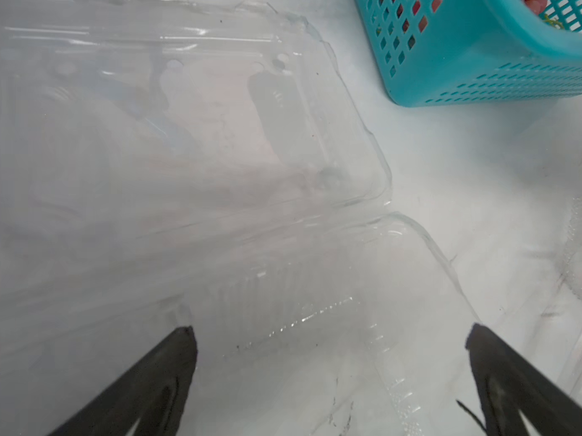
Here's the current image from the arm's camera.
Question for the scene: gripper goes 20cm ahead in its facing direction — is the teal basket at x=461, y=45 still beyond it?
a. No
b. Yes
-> a
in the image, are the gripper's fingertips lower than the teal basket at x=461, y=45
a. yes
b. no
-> a
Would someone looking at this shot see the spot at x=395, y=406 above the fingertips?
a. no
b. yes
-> a
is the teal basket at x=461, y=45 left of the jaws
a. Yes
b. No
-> b
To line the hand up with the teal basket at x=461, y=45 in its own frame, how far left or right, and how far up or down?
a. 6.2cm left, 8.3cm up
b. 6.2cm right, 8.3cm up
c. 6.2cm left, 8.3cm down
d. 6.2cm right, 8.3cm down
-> b
